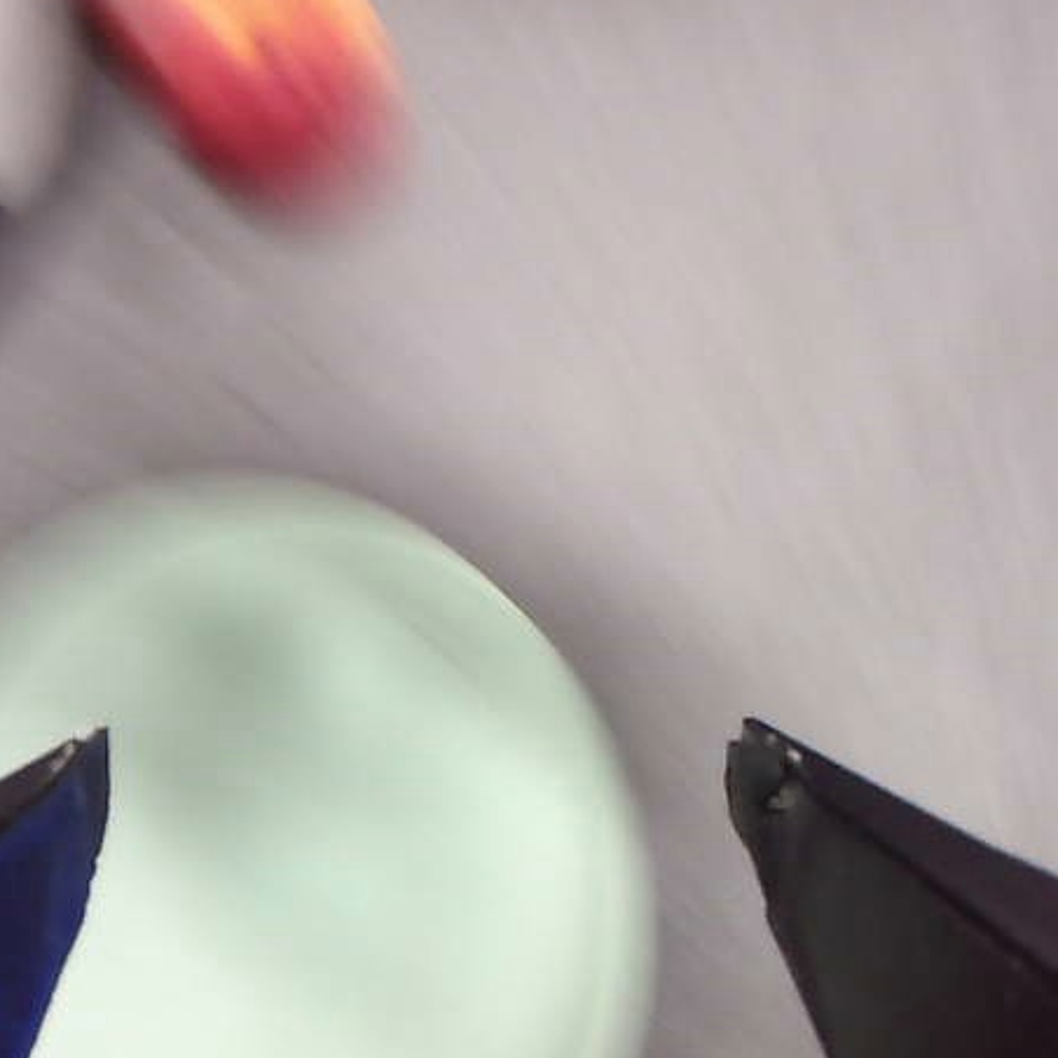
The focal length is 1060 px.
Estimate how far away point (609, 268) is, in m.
0.312
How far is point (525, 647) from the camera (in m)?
0.282
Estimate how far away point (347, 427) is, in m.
0.322
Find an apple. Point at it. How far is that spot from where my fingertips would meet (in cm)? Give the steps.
Where the fingertips would meet: at (422, 759), depth ≈ 13.3 cm
Apple: at (253, 76), depth ≈ 30.7 cm
Ahead = object depth - fingertip depth = 30.7 - 13.3 = 17.4 cm
Right of the fingertips ≈ -4.9 cm
Down from the fingertips ≈ -16.2 cm
Straight-line distance = sqrt(ahead^2 + right^2 + down^2) = sqrt(17.4^2 + (-4.9)^2 + (-16.2)^2) = 24.3 cm
